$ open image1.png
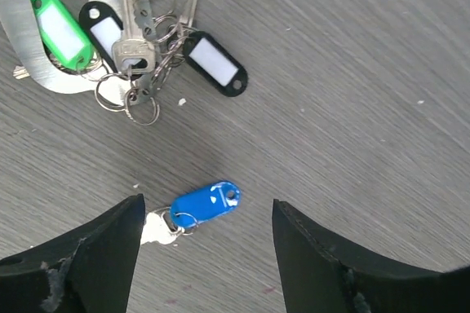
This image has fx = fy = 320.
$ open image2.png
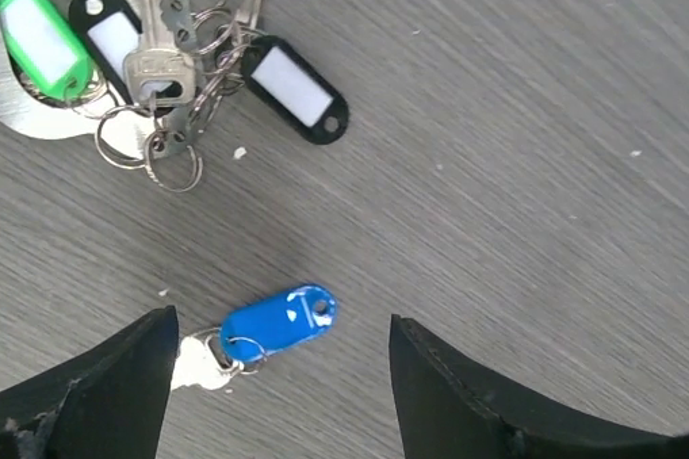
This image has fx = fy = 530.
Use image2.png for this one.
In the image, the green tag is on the left.
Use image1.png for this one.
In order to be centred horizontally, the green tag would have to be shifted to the right.
